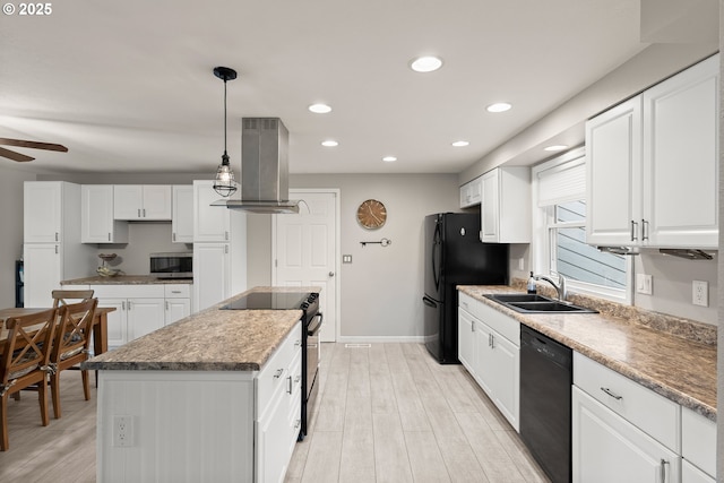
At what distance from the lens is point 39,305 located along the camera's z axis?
190 inches

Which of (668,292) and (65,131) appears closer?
(668,292)

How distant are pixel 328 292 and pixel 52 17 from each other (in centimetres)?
413

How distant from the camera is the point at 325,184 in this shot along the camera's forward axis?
530cm

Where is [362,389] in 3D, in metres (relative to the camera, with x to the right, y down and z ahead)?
(0.01, 1.38, 3.56)

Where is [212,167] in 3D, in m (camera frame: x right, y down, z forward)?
(-1.95, -0.96, 4.96)

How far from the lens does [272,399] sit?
1.78 metres

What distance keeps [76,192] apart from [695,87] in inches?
240

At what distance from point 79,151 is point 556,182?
470 cm

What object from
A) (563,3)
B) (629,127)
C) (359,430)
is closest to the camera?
(563,3)

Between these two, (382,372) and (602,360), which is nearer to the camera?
(602,360)

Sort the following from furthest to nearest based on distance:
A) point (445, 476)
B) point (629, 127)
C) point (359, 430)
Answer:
point (359, 430), point (445, 476), point (629, 127)

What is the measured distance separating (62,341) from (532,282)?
391 cm

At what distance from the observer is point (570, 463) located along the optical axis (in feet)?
6.20

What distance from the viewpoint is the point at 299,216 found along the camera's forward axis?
5.30 metres

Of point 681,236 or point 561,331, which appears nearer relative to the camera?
point 681,236

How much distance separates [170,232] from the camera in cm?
534

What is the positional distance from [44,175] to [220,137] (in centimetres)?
365

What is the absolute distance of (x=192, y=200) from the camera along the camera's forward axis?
4.96 metres

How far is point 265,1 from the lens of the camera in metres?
1.49

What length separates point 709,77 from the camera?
1464mm

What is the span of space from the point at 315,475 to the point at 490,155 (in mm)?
3338

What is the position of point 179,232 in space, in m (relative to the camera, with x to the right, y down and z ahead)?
(-2.39, -0.12, 5.00)
